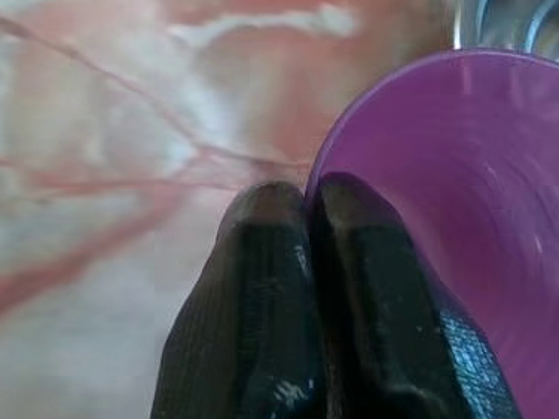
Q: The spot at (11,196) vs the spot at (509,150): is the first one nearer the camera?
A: no
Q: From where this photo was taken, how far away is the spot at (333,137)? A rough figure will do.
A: about 109 millimeters
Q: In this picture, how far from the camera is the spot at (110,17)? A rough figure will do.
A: about 207 millimeters
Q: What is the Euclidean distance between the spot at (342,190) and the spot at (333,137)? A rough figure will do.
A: about 22 millimeters
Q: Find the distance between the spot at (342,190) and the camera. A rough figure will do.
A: about 90 millimeters
